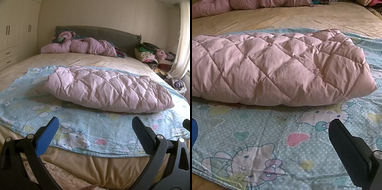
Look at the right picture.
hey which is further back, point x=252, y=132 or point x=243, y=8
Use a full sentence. Checking point x=252, y=132 against point x=243, y=8, the farther from the camera turns out to be point x=243, y=8.
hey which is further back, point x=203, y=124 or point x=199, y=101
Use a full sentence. Checking point x=203, y=124 against point x=199, y=101, the farther from the camera turns out to be point x=199, y=101.
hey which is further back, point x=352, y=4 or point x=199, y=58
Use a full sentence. Checking point x=352, y=4 against point x=199, y=58, the farther from the camera turns out to be point x=352, y=4.
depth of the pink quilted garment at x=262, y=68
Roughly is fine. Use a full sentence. The pink quilted garment at x=262, y=68 has a depth from the camera of 12 in.
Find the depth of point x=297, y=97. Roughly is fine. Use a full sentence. The camera depth at point x=297, y=97 is 12 in.
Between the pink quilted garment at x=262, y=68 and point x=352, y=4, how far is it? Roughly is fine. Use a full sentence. The actual distance between point x=352, y=4 and the pink quilted garment at x=262, y=68 is close to 63 in.
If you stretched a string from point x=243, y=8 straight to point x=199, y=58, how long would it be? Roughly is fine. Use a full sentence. The distance from point x=243, y=8 to point x=199, y=58 is 51 in.
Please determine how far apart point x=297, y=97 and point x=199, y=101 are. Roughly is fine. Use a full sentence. Measured point to point, point x=297, y=97 and point x=199, y=101 are 9 in apart.
